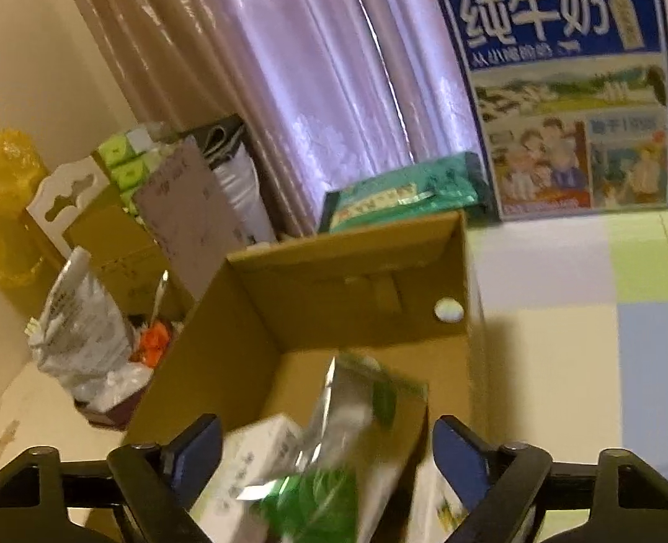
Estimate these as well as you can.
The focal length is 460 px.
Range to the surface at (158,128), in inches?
49.7 in
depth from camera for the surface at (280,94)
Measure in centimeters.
148.5 cm
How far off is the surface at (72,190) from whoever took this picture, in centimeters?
124.2 cm
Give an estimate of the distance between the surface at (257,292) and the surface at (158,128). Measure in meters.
1.054 m
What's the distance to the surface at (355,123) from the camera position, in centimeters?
152.7 cm
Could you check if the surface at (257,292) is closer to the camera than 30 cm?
No
